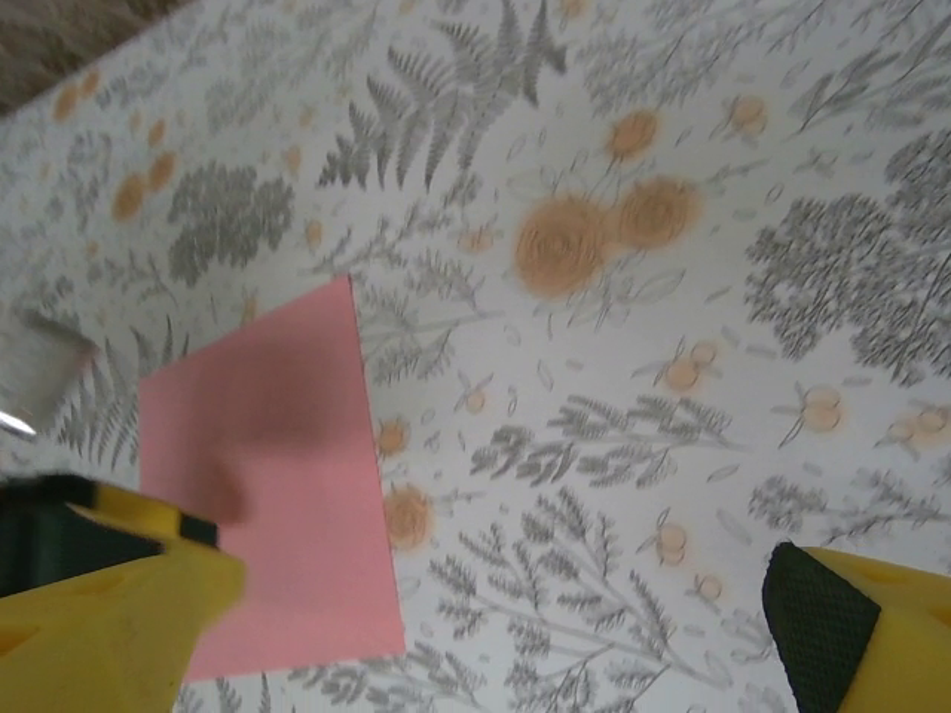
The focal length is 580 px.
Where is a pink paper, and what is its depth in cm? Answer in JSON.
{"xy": [256, 427], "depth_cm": 32.7}
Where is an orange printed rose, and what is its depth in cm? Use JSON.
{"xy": [559, 256], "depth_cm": 25.5}
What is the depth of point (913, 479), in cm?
18.0
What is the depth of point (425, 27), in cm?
32.1
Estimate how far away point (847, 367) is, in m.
0.194
